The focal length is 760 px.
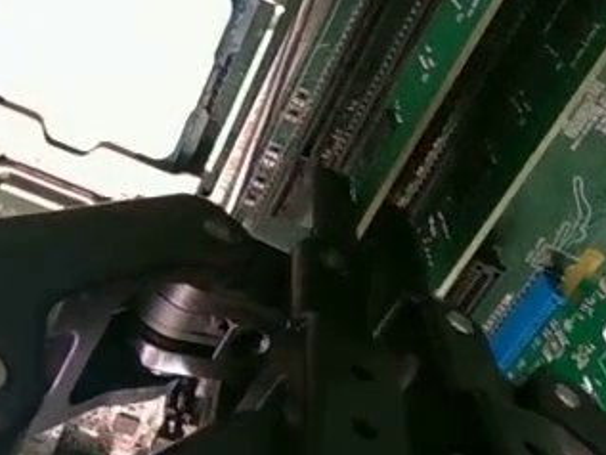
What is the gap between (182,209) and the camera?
118 millimetres

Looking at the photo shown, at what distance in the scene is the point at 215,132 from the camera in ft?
0.523

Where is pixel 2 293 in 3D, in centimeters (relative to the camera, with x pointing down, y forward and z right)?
(0.7, 8.3, -3.3)

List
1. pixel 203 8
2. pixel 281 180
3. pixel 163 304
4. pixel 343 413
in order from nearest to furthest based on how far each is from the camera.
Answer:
pixel 343 413 → pixel 163 304 → pixel 203 8 → pixel 281 180

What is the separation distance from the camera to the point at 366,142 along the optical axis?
0.164 metres

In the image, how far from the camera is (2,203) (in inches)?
6.79

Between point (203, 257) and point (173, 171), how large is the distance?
0.185 ft

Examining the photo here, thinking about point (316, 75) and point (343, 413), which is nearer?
point (343, 413)

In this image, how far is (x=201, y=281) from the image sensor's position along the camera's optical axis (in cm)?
11.0

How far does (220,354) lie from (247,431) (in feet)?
0.099

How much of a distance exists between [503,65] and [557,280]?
0.181 ft

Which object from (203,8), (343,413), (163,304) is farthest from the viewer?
(203,8)

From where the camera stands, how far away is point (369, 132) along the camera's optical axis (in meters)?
0.163

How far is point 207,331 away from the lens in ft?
0.376

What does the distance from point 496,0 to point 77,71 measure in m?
0.080

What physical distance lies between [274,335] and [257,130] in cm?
6.0

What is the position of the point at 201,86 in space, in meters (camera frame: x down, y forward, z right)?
(-0.028, 0.153, -0.020)

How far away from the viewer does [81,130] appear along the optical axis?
15.7cm

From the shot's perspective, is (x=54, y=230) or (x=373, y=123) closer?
(x=54, y=230)

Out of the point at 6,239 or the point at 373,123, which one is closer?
the point at 6,239

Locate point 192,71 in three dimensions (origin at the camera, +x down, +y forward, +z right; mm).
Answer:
(-31, 151, -22)

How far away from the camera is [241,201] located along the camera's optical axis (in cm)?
17.0

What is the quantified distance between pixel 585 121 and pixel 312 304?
0.087m
